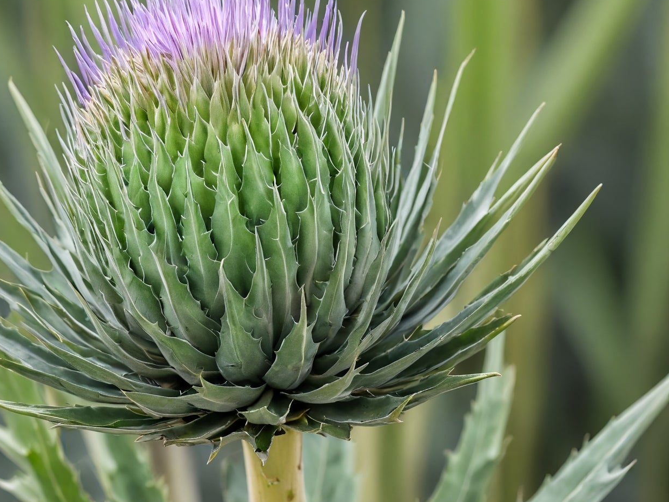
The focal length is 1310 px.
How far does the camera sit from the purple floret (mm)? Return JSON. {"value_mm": 183}
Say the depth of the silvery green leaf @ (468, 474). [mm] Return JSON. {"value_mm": 236}
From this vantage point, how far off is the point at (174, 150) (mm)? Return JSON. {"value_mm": 178}
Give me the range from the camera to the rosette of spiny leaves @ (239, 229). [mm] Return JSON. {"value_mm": 174}
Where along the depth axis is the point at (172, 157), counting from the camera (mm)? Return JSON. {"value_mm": 177}
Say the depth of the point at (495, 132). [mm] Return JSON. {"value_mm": 341}
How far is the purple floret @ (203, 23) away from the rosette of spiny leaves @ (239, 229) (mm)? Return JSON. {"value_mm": 31}
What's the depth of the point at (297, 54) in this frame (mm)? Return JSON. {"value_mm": 184}
